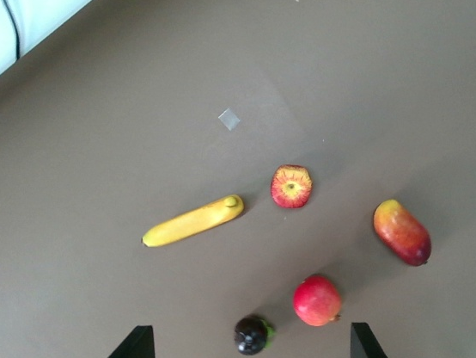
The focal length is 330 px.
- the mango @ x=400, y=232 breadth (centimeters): 6
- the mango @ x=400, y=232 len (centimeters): 12
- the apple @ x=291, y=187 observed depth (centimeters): 51
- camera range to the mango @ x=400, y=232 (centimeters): 53
